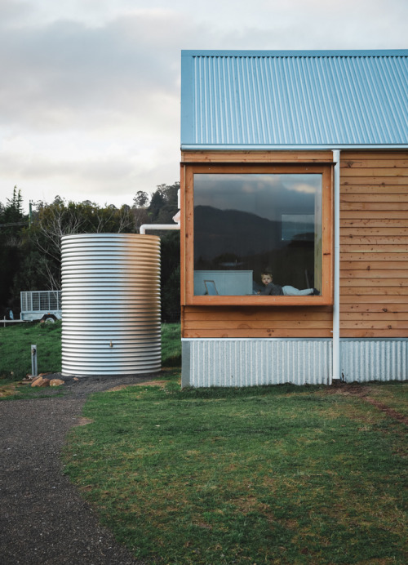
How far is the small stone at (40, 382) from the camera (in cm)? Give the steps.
Edges: (31, 382), (49, 382)
True size: about 30.7 cm
Size in pixels = 49 - 31 = 18 px
Focal length: about 590 px
Depth = focal length * true size / size in pixels = 590 * 30.7 / 18 = 1006.3 cm
